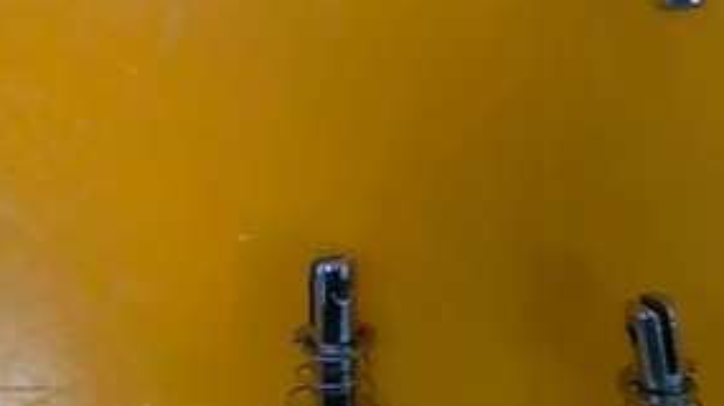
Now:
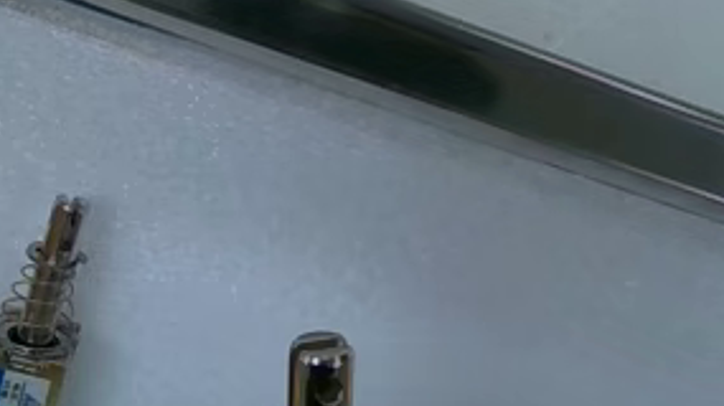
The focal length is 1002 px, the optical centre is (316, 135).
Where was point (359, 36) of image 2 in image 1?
out of view
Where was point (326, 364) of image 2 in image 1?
moved
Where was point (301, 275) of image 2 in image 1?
out of view
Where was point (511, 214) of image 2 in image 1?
out of view
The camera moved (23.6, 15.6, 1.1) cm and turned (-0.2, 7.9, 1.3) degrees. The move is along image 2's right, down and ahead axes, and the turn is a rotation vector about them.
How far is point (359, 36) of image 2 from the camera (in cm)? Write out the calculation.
In image 1: out of view, so can't triangulate
Depth ≈ 13.6 cm
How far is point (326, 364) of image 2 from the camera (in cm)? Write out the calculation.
In image 1: it moved, so can't triangulate
Depth ≈ 9.0 cm
